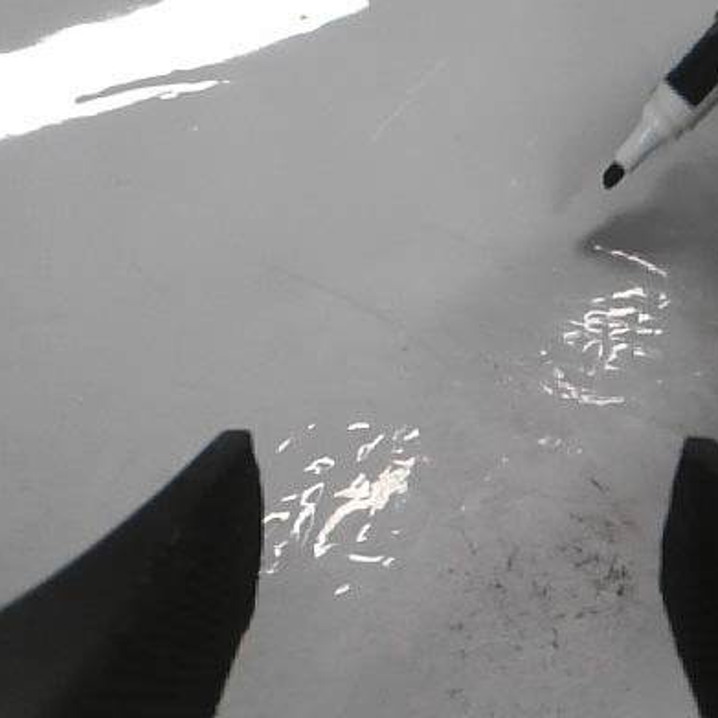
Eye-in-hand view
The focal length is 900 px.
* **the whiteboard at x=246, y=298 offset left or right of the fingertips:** left: 0.05 m
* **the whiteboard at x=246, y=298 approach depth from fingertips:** 0.10 m
